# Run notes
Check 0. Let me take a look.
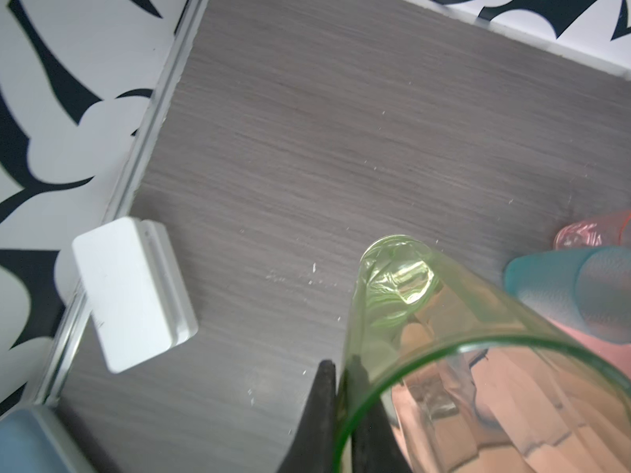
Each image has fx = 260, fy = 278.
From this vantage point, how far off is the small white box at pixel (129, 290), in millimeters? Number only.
298
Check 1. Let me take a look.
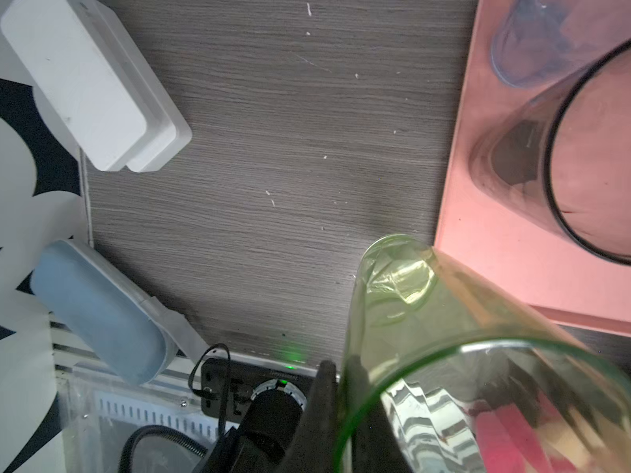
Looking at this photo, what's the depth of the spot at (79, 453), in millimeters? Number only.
417
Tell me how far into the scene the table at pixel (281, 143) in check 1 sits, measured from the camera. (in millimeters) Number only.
262
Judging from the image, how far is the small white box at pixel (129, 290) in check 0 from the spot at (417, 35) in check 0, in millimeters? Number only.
460
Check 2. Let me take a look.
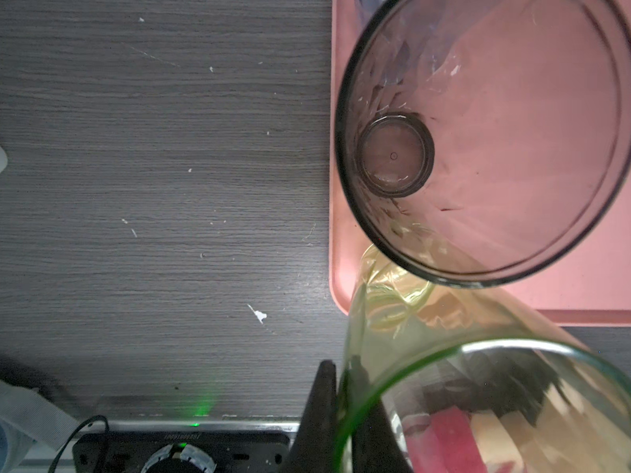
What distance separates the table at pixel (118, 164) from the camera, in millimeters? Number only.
224
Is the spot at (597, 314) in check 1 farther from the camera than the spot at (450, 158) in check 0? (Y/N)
N
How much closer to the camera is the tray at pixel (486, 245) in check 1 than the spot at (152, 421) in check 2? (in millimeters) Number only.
41
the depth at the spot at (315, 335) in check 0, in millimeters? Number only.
336
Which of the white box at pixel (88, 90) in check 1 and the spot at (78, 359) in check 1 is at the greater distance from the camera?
spot at (78, 359) in check 1
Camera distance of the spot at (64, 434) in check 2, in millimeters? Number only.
265
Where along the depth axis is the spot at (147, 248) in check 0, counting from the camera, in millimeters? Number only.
307
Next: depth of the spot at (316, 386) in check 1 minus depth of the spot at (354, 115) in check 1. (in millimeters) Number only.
-158
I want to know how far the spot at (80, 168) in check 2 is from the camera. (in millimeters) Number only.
227
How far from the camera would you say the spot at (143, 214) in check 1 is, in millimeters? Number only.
316
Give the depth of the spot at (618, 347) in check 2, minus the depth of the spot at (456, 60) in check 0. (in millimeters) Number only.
-119
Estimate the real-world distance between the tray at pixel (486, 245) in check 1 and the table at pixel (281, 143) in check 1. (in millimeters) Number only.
217
